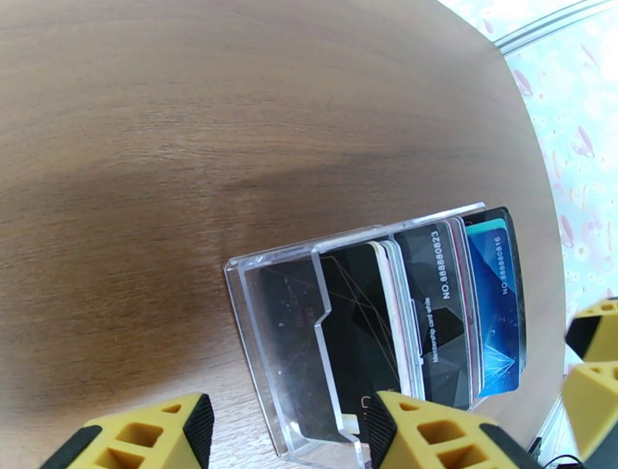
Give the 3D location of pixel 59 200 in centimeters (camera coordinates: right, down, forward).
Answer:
(-9.6, -1.8, 10.7)

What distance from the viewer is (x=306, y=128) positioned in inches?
6.72

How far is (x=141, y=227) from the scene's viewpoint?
12.4 centimetres

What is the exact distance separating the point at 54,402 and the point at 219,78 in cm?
17.2

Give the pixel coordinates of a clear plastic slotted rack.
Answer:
(293,347)

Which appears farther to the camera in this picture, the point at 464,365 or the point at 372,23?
the point at 372,23

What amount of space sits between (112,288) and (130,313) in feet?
0.04

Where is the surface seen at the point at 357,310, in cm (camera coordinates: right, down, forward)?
(2.2, 2.4, 11.2)

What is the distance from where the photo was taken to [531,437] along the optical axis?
31.8cm

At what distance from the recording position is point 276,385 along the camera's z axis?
0.454 feet

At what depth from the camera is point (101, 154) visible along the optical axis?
4.63 inches

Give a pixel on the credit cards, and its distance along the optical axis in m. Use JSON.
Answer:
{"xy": [440, 308], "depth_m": 0.118}

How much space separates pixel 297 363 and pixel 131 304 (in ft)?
0.24

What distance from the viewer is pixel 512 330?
122 mm

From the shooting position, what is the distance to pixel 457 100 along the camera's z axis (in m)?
0.27

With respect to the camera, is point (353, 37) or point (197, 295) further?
point (353, 37)

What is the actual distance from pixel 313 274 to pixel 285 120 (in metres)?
0.09

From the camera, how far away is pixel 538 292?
325 mm

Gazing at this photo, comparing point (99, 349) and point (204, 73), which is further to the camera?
point (204, 73)
